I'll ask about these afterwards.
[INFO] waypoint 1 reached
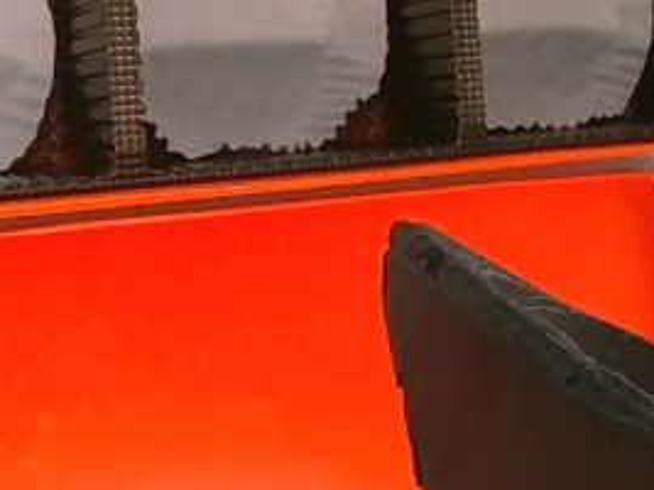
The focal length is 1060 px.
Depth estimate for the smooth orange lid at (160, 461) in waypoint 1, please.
319 millimeters
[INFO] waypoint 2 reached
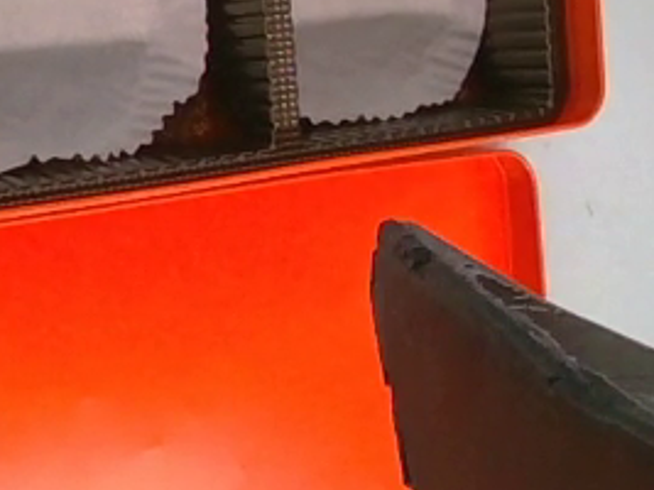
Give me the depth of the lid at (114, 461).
335 millimeters
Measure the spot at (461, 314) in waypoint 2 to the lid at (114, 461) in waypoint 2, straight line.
238 millimeters
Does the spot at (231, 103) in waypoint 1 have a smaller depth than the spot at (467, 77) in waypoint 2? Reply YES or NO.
YES
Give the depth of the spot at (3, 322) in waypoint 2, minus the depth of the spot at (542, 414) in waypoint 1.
204 millimeters
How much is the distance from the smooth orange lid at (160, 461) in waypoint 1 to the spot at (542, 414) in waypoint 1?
231 millimeters
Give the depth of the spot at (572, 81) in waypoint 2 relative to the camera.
351 millimeters
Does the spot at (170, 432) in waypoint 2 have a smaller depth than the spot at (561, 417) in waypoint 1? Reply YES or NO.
NO
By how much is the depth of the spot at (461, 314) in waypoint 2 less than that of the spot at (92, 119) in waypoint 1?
151 millimeters
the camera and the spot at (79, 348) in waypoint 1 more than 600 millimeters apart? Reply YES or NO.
NO
